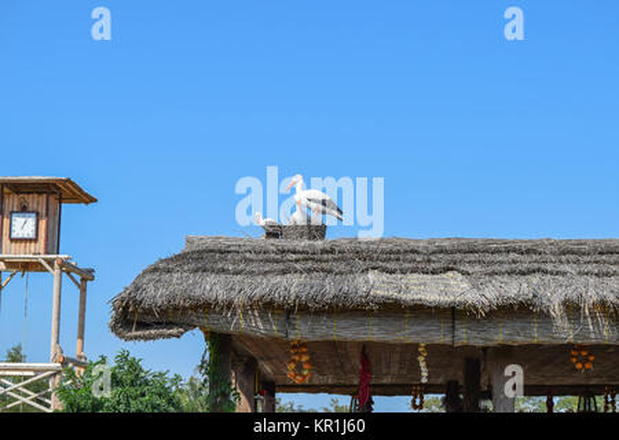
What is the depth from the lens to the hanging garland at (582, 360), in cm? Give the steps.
Opposite edges: (582, 346), (582, 372)
Actual span parallel to the image plane ≈ 26.5 cm
Span in pixels = 372 − 346 = 26 px
Focal length ≈ 800 px
Depth = focal length × actual span ÷ span in pixels = 800 × 26.5 ÷ 26 = 815.4 cm
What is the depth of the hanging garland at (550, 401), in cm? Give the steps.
Opposite edges: (550, 389), (551, 413)
Actual span parallel to the image plane ≈ 36.8 cm
Span in pixels = √((551 − 550)² + (413 − 389)²) = 24 px
Depth = focal length × actual span ÷ span in pixels = 800 × 36.8 ÷ 24 = 1226.7 cm
